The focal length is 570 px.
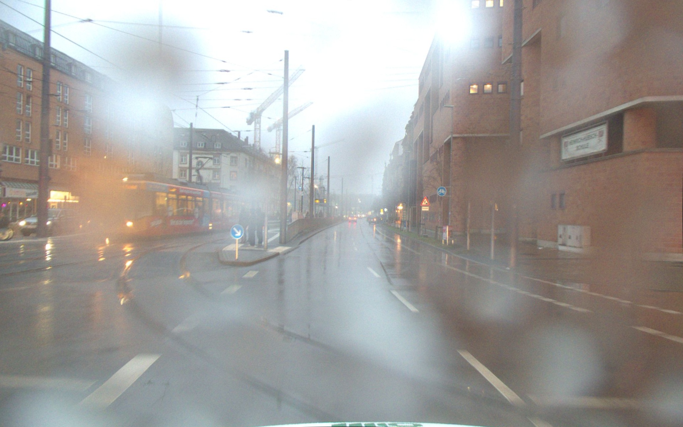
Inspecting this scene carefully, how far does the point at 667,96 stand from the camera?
23913 millimetres

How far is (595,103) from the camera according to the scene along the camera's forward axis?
28.8m

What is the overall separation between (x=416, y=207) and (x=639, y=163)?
84.2ft

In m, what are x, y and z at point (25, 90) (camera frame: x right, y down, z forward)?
(-34.54, -12.24, 61.76)

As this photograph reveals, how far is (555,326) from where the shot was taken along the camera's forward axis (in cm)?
884

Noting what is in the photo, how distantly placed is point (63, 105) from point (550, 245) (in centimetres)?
5995

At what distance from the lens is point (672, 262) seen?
932 inches

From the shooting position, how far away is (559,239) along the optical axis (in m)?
31.6

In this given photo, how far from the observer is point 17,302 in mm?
9095

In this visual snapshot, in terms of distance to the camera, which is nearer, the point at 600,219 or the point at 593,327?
the point at 593,327

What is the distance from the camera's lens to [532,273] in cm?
1894

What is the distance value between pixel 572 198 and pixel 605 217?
389cm

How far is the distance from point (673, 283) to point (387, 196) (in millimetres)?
33997

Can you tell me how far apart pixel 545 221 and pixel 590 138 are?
22.8ft

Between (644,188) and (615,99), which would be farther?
(615,99)

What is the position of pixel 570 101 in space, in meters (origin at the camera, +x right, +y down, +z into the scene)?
(12.41, -5.75, 31.93)

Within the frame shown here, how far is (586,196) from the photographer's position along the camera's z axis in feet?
97.1

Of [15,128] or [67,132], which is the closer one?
[15,128]

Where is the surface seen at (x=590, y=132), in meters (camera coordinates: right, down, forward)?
(12.60, -3.83, 29.70)

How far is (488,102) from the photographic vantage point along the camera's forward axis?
5006 centimetres

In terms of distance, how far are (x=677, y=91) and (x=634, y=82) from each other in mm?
1880

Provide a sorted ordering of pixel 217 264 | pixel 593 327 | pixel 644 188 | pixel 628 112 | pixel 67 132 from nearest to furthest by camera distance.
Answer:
pixel 593 327 → pixel 217 264 → pixel 644 188 → pixel 628 112 → pixel 67 132

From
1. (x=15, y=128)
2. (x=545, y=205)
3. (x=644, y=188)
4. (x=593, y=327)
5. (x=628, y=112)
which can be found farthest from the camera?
(x=15, y=128)
